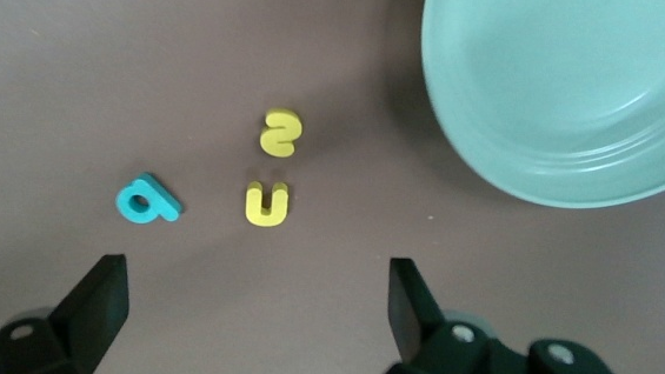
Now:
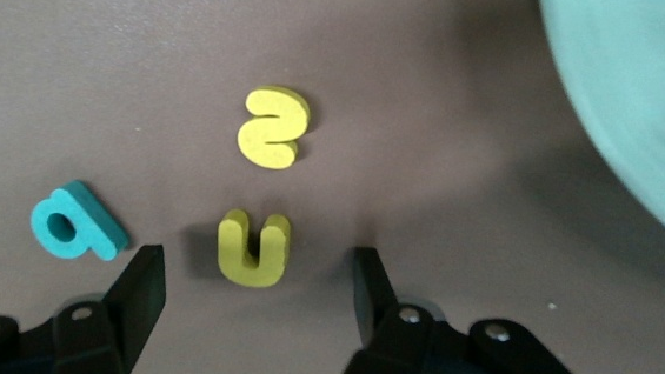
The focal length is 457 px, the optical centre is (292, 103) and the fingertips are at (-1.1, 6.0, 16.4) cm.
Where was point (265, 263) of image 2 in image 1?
[274, 211]
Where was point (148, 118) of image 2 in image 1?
[197, 130]
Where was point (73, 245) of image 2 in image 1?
[148, 214]
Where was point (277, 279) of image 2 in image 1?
[282, 220]
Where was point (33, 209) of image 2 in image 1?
[119, 194]
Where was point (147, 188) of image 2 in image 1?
[196, 174]
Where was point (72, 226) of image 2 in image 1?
[147, 202]
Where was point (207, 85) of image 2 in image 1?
[236, 108]
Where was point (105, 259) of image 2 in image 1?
[170, 220]
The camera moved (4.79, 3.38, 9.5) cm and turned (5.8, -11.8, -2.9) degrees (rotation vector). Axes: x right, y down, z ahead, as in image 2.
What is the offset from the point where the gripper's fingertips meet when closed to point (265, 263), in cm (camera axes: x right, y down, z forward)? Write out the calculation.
Same point in image 1: (274, 211)
Lens distortion: small
With the camera's turn undone = (274, 211) rotated by (-5.8, 11.8, 2.9) degrees = (363, 264)
Shift in x = 363 - 265 = 98 px
Pixels from centre = 363 - 292 = 71 px
Depth = (focal length · move right - pixels from centre · move ahead) / shift = (457 · 4.79 - 71 · 9.5) / 98 = (2189.03 - 674.5) / 98 = 1514.53 / 98 = 15.5 cm
Right of the camera = (x - centre x) · depth / focal length = (265 - 292) · 15.5 / 457 = -0.9 cm
Down from the camera = (y - centre y) · depth / focal length = (263 - 103) · 15.5 / 457 = 5.4 cm
Offset = (right, down, depth) - fingertips = (-0.9, 5.4, 15.5) - (-1.1, 6.0, 16.4) = (0.2, -0.6, -0.9) cm
Between the fingers? yes
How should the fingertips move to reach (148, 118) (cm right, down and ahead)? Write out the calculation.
Same point in image 1: (197, 130)
Lens distortion: small
With the camera's turn undone = (197, 130) rotated by (-5.8, 11.8, 2.9) degrees = (290, 173)
Shift in x = 290 - 148 = 142 px
Pixels from centre = 290 - 292 = -2 px
Depth = (focal length · move right - pixels from centre · move ahead) / shift = (457 · 4.79 - (-2) · 9.5) / 142 = (2189.03 - (-19)) / 142 = 2208.03 / 142 = 15.5 cm
Right of the camera = (x - centre x) · depth / focal length = (148 - 292) · 15.5 / 457 = -4.9 cm
Down from the camera = (y - centre y) · depth / focal length = (118 - 103) · 15.5 / 457 = 0.5 cm
Offset = (right, down, depth) - fingertips = (-4.9, 0.5, 15.5) - (-1.1, 6.0, 16.4) = (-3.8, -5.5, -0.9) cm
Between the fingers? no
